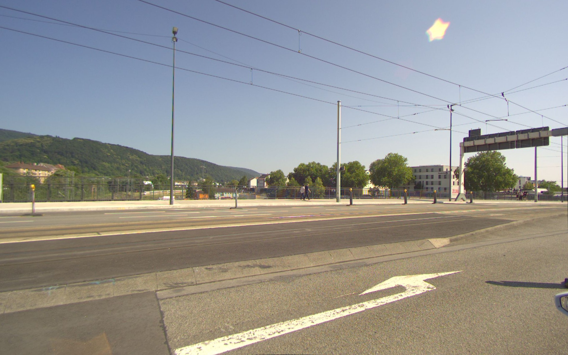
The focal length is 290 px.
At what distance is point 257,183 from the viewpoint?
29.4 m

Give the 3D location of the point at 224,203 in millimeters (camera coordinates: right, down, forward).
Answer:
(-4757, 1736, 22557)

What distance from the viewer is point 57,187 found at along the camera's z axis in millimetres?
21561

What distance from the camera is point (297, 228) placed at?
8010mm

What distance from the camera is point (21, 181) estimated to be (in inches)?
800

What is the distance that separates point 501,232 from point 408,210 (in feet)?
18.3

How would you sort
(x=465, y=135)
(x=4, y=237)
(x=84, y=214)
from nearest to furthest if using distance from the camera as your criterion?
(x=4, y=237) < (x=84, y=214) < (x=465, y=135)

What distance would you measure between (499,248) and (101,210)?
1786 cm

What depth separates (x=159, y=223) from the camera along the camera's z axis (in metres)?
9.06

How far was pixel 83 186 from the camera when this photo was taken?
22.4 m

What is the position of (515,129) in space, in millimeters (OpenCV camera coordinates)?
(27190, -5728, 34534)

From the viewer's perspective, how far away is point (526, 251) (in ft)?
21.4

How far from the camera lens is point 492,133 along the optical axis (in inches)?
1420

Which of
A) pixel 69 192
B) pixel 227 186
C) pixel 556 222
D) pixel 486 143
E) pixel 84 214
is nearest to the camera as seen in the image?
pixel 556 222

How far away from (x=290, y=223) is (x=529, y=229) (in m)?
7.94

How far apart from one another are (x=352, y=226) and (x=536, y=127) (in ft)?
119

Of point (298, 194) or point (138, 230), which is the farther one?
point (298, 194)

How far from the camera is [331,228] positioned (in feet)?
27.2

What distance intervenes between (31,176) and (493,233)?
27048 mm

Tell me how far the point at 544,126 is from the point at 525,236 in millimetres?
32994

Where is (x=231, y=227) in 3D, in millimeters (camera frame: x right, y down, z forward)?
(-1541, 1294, 8181)

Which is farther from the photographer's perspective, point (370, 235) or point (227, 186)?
point (227, 186)

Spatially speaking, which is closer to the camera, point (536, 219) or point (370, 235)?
point (370, 235)
